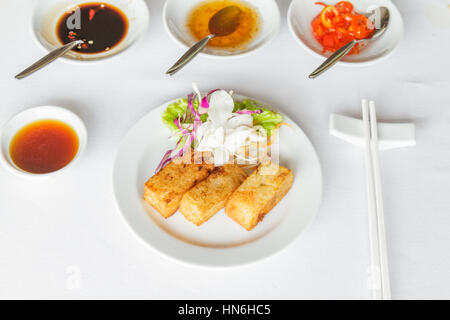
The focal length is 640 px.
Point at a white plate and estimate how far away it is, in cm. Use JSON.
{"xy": [219, 228], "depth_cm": 59.8}
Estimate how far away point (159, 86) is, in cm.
69.0
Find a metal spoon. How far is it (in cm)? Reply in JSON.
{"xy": [341, 52], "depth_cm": 66.5}
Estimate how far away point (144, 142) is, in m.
0.637
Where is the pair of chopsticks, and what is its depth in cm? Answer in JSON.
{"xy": [376, 206], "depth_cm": 60.1}
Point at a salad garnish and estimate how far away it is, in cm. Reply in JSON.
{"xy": [217, 125], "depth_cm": 63.7}
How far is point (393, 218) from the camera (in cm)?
61.1
